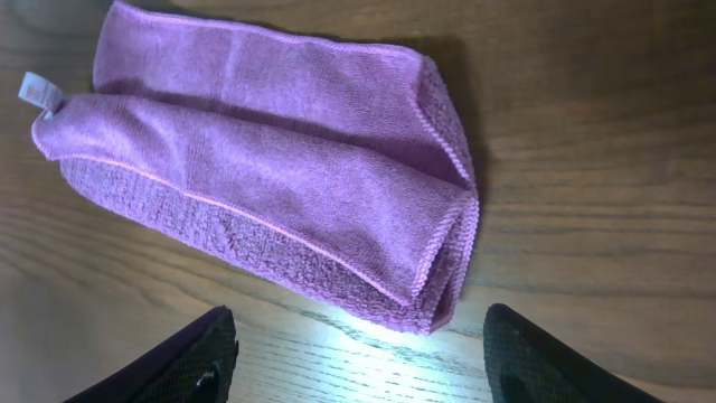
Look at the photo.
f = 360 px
Input: Which direction, left or right, aligns the end effector with the white tag?
Output: left
Input: Compute the x-y correction (tool frame, no approach) needed to point the gripper at the cloth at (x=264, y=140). Report lengths in millimeters. A rough figure will do. Just the number. Positive means left and down.
Output: [50, -18]
Input: How far ahead of the fingertips, along the gripper's axis, is the white tag, in millimeters? A rough figure will do. Just the number.
Output: 181
